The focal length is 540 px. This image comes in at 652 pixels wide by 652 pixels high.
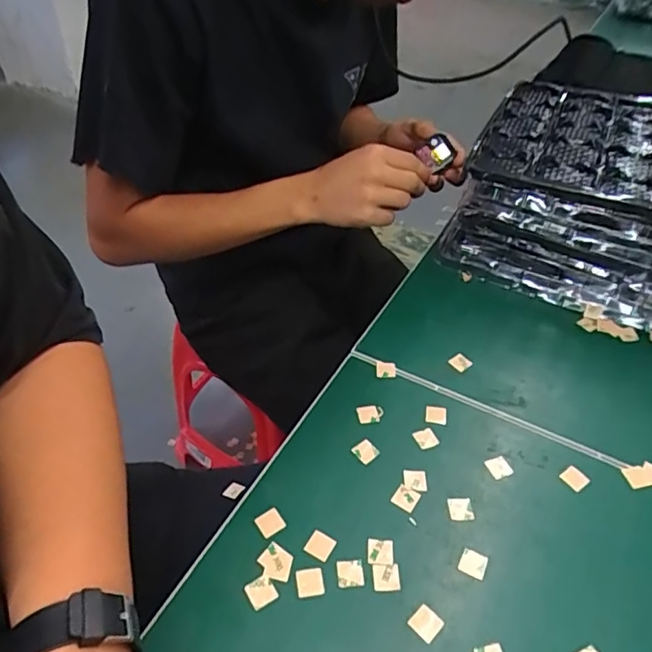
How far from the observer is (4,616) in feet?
0.882

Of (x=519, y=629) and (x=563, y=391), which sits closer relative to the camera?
(x=519, y=629)

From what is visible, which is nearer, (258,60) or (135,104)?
(135,104)

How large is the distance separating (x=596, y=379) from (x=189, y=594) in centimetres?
36.3

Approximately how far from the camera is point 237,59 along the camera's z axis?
0.601 meters

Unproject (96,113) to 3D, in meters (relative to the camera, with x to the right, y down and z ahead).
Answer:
(-0.227, -0.211, 0.536)

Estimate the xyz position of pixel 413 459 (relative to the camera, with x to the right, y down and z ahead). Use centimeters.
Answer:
(6.3, 9.6, 38.8)

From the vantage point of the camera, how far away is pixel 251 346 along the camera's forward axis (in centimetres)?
74.2

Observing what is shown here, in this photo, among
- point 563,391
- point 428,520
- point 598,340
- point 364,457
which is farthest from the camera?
point 598,340

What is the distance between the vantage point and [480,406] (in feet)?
1.404

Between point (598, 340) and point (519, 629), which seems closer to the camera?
point (519, 629)

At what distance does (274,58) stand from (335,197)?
0.174 m

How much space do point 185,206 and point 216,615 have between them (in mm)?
428

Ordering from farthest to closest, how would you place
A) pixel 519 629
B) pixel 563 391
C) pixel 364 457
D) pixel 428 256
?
pixel 428 256, pixel 563 391, pixel 364 457, pixel 519 629

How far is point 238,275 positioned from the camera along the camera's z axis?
2.435 ft

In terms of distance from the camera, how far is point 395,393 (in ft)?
1.425

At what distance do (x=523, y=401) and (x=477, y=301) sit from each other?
0.128 metres

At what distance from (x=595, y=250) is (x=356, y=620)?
0.363m

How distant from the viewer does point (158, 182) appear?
2.015ft

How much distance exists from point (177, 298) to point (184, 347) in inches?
7.75

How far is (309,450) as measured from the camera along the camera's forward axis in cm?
39.2

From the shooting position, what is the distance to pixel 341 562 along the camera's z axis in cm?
33.2

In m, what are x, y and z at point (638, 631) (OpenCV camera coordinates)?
(0.177, 0.173, 0.307)
